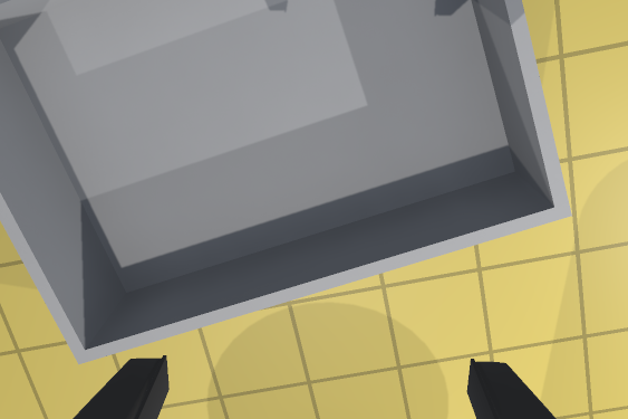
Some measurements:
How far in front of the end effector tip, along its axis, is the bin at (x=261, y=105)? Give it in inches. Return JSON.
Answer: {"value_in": 7.3}
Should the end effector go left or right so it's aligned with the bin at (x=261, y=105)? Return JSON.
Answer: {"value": "left"}
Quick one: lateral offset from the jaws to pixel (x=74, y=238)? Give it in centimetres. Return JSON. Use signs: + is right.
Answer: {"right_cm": -13.6}
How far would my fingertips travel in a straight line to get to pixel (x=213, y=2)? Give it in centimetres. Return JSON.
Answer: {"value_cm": 21.0}
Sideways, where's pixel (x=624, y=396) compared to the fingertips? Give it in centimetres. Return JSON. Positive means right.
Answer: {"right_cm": 19.5}
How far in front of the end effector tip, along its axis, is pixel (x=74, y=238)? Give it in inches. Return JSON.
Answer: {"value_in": 6.5}
